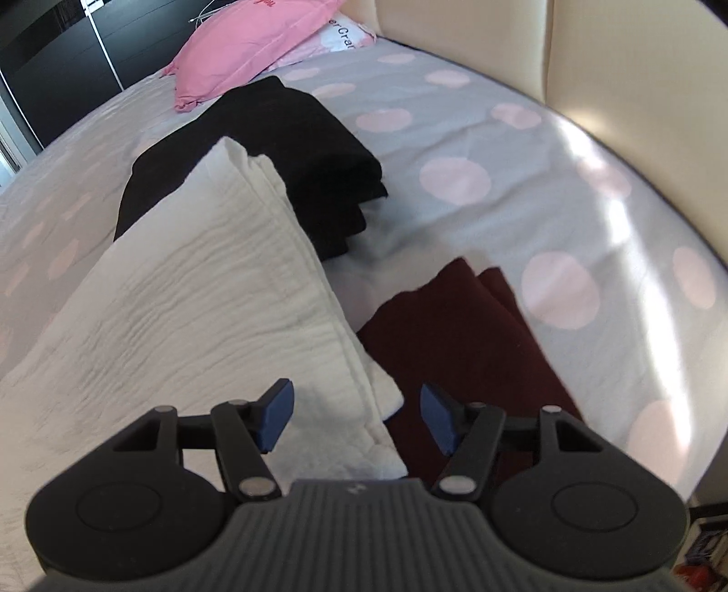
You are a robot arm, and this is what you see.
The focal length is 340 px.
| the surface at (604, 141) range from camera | 0.322 m. |
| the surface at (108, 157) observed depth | 0.524 m. |
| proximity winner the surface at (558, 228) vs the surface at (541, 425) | The surface at (541, 425). |
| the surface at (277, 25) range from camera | 0.505 m. |
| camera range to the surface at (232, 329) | 0.186 m. |
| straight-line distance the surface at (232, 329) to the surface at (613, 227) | 0.339 m. |
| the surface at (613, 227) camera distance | 0.257 m. |
